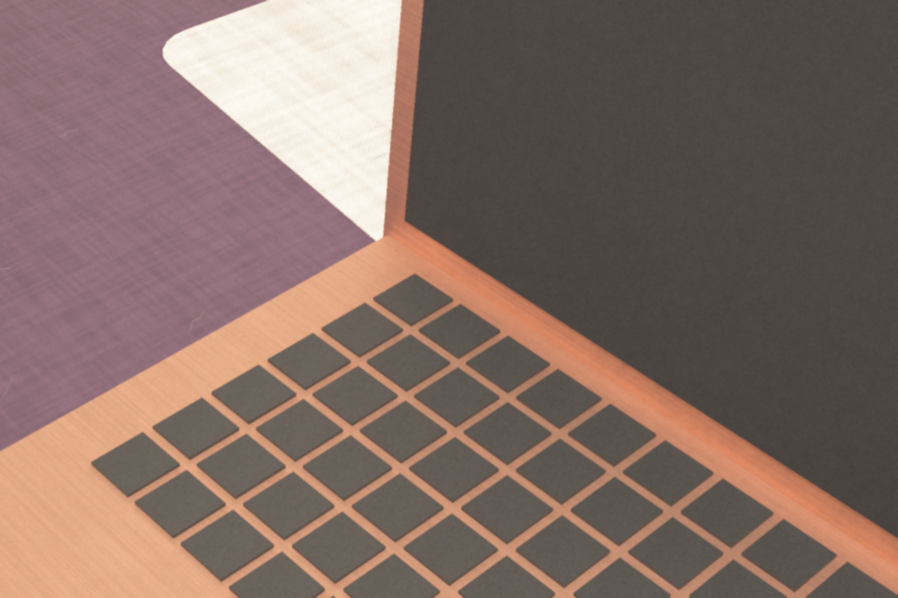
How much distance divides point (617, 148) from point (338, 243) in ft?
0.42

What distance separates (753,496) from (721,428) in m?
0.02

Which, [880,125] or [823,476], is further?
[823,476]

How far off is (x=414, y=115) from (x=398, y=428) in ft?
0.30

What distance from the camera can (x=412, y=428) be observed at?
441 millimetres

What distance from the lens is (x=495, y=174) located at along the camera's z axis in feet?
1.51

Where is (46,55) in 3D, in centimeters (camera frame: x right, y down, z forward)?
(-14.4, -8.7, 61.1)

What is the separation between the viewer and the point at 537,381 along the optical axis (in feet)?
1.50

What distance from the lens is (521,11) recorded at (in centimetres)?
43.3

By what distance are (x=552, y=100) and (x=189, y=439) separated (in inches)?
5.01

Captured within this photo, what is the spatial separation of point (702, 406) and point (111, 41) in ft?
0.95

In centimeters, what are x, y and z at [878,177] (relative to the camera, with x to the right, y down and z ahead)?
(9.3, -2.6, 36.9)

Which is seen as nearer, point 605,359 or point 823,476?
point 823,476

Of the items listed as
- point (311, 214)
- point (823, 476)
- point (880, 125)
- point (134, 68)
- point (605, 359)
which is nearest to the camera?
point (880, 125)

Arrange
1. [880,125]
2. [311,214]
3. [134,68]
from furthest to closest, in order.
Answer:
1. [134,68]
2. [311,214]
3. [880,125]

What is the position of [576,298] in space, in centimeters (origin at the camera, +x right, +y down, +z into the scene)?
(3.4, 0.0, 45.4)

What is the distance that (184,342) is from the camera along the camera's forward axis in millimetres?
489

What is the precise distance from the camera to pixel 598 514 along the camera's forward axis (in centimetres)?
41.7

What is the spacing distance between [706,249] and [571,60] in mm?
59

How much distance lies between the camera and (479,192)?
18.46 inches

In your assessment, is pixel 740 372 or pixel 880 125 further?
pixel 740 372

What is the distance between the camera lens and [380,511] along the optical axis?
0.42m

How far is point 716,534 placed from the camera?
1.350ft
